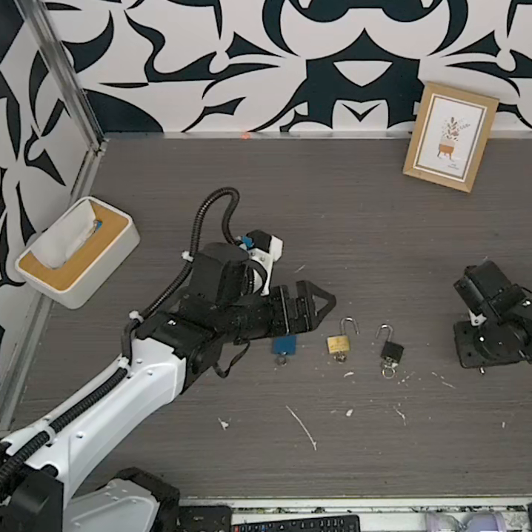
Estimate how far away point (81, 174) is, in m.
1.234
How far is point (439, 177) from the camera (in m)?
1.156
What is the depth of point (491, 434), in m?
0.843
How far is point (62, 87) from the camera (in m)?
1.141
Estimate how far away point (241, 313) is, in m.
0.710
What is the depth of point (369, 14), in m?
1.067
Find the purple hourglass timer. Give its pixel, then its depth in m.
(488, 530), 0.734 m
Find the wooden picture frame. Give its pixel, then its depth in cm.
(452, 134), 111.6 cm
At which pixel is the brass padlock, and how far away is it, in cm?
(339, 345), 92.7 cm
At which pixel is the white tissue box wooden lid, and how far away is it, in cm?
(64, 264), 97.4 cm
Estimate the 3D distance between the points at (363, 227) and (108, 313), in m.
0.490
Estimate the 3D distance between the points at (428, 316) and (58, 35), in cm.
87.2
